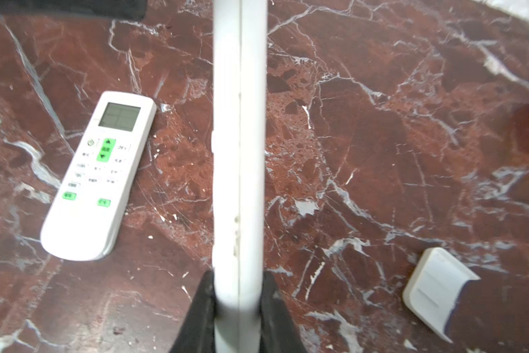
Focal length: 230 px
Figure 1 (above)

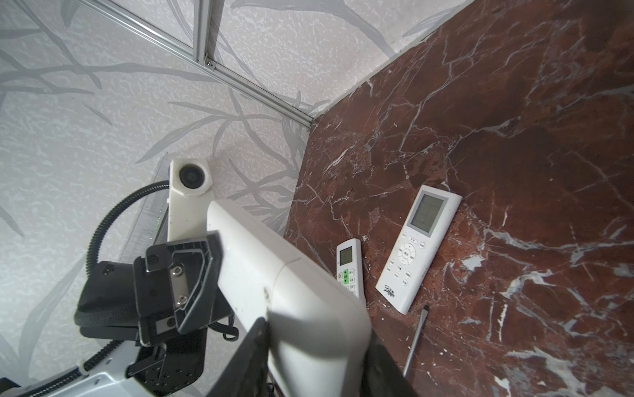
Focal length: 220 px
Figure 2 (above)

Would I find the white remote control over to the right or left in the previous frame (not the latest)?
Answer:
left
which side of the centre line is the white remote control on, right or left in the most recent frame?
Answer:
right
